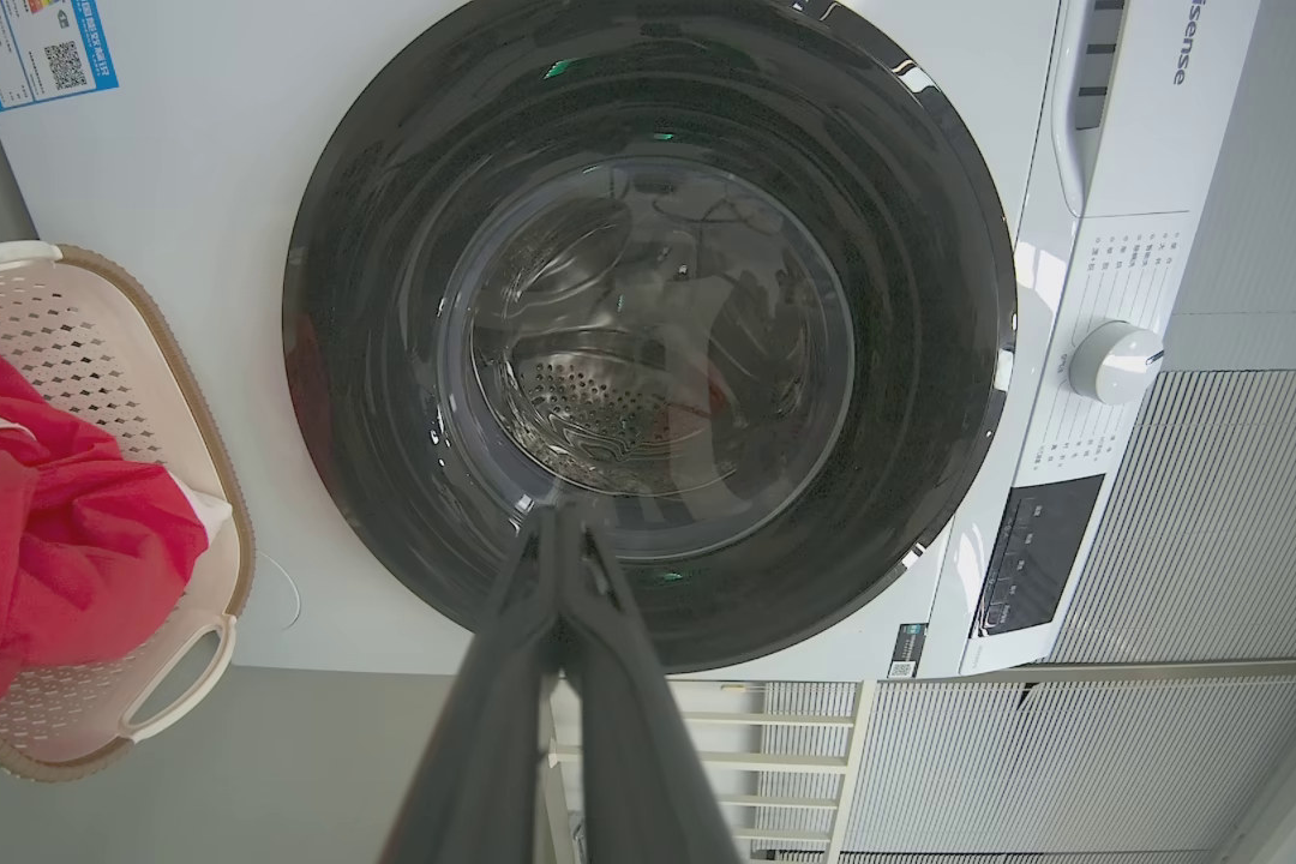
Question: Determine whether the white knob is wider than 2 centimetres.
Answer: Yes.

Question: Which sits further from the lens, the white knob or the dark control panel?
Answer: dark control panel

